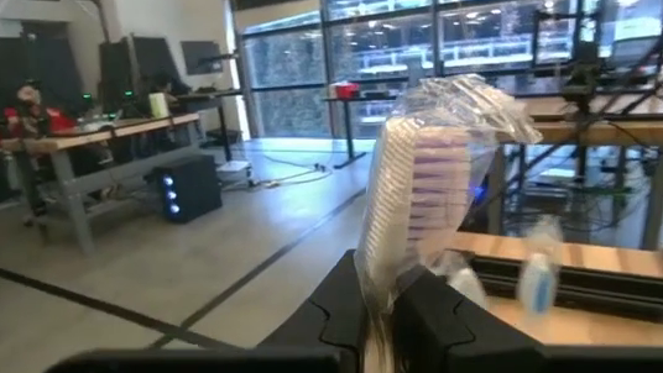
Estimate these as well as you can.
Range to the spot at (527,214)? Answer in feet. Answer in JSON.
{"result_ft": 8}
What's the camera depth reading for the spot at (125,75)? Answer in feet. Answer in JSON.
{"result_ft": 11}
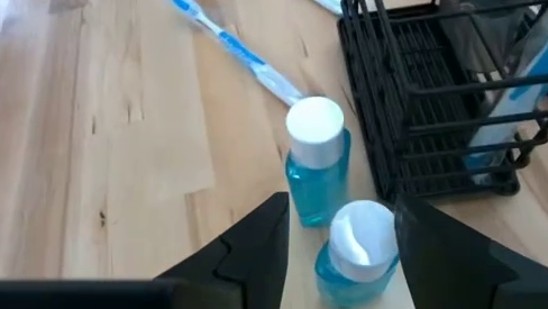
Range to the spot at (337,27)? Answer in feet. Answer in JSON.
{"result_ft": 1}
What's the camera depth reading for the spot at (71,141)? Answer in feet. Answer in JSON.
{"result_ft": 1}
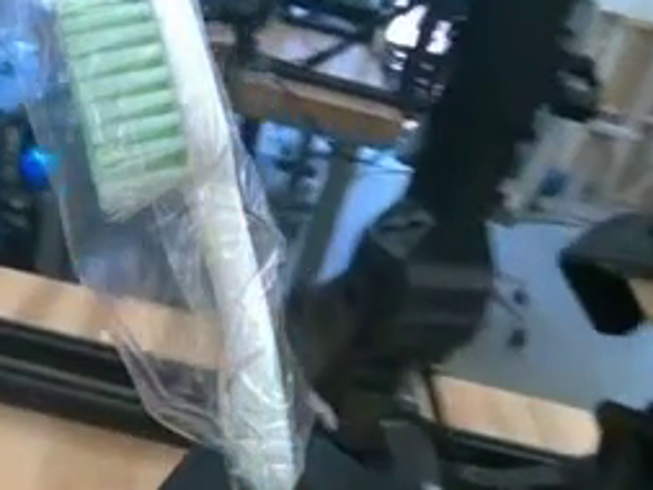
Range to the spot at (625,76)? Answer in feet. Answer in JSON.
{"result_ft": 16}
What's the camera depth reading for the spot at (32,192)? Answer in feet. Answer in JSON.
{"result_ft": 7}
